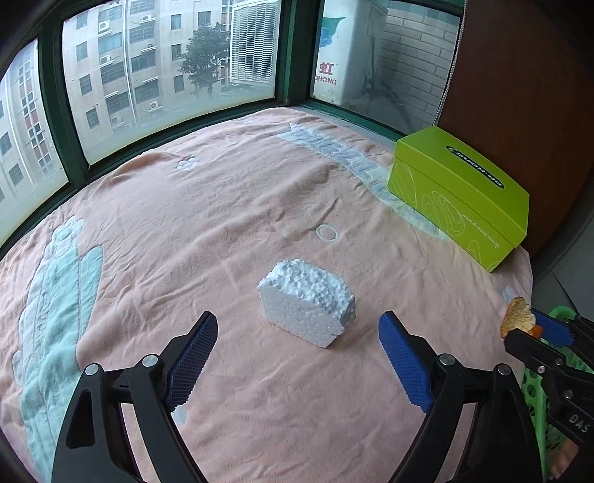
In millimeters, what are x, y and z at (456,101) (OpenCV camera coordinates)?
(270, -255, 251)

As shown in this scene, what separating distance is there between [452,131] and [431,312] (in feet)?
1.05

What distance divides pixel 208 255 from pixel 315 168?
0.21m

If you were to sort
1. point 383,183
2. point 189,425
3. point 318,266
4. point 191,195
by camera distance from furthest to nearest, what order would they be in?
point 383,183 → point 191,195 → point 318,266 → point 189,425

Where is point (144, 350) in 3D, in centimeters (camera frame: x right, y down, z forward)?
(-13.4, 8.6, 15.5)

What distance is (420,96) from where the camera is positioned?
754mm

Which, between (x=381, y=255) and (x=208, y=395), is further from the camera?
(x=381, y=255)

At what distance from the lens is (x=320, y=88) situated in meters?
0.76

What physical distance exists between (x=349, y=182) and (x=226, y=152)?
0.725 feet

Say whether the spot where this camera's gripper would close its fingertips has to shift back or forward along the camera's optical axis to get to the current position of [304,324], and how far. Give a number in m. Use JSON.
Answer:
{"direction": "forward", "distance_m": 0.025}

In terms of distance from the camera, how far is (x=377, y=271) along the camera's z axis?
0.23 metres

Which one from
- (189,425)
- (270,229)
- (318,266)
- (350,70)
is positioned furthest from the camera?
(350,70)

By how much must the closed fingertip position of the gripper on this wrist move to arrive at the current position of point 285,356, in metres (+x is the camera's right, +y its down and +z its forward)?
(-0.009, 0.047, 0.038)

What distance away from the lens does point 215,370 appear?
15.5cm

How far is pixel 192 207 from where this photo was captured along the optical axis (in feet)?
0.89

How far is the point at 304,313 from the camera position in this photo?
0.476ft

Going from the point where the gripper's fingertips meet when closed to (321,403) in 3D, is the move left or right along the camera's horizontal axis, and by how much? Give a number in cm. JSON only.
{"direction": "right", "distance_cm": 1.9}

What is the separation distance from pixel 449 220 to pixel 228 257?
281 mm

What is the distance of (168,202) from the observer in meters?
0.28

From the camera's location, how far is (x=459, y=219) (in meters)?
0.24

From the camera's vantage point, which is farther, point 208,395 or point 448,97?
point 448,97

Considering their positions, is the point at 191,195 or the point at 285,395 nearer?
the point at 285,395

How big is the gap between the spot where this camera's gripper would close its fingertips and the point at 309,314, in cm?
1.5

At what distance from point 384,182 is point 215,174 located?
267mm

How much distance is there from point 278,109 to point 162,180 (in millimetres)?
385

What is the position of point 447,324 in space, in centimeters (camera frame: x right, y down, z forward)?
(15.4, 7.3, 18.7)

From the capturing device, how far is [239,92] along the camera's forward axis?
0.51m
